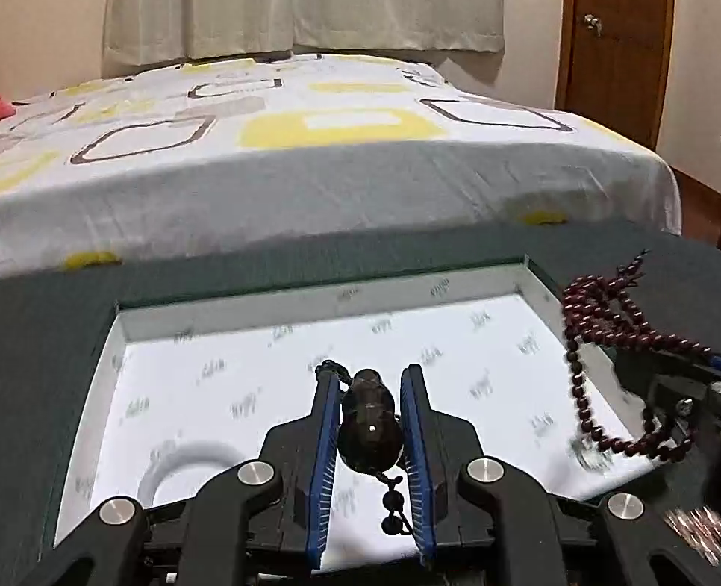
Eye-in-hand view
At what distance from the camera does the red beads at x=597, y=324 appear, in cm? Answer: around 15.0 cm
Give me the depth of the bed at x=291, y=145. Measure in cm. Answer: around 49.9 cm
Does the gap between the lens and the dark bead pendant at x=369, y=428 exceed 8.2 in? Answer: no
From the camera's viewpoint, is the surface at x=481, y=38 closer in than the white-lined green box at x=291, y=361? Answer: no
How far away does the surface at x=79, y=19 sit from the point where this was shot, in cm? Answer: around 137.6 cm
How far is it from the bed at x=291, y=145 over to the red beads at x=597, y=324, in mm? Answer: around 426 mm
